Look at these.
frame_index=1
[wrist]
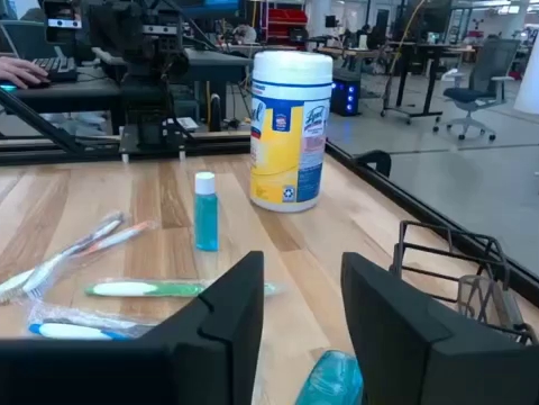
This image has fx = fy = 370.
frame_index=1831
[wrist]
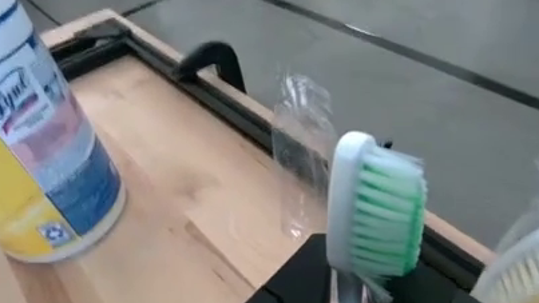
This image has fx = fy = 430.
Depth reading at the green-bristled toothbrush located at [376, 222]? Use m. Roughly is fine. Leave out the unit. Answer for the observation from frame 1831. 0.08
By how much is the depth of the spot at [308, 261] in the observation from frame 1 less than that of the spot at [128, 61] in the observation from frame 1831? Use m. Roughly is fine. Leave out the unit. 0.17
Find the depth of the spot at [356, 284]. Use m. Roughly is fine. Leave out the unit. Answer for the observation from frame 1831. 0.09
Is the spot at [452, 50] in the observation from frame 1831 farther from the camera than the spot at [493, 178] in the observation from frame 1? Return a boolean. False
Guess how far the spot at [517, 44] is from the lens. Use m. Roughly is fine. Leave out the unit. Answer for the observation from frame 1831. 2.03
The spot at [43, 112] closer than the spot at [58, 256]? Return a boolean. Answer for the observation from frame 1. False
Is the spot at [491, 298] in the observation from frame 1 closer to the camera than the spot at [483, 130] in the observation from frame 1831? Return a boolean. True
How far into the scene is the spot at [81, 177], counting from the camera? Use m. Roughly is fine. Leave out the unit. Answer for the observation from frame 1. 0.62
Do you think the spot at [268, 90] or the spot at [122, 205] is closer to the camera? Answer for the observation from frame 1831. spot at [122, 205]
